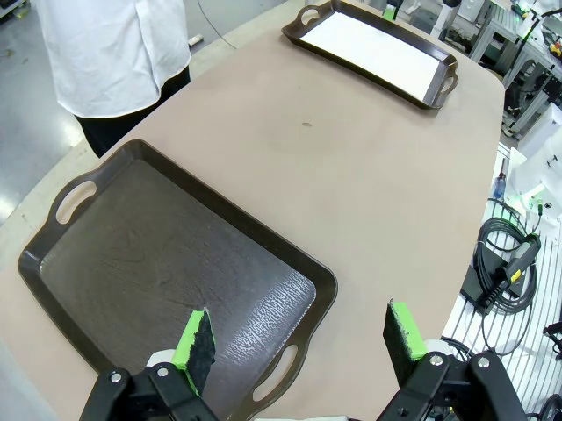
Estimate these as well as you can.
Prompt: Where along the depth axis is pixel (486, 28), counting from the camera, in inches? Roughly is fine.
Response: 45

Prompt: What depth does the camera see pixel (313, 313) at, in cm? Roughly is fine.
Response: 38

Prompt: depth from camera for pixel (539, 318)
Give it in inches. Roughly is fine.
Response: 22

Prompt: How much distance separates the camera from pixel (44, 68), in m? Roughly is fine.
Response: 1.59

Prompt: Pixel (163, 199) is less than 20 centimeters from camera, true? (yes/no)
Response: no

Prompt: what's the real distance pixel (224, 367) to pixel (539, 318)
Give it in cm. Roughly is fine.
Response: 73

